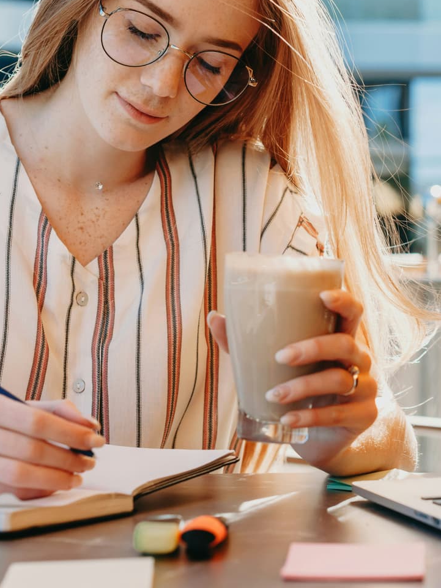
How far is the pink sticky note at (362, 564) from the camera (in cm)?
76.2
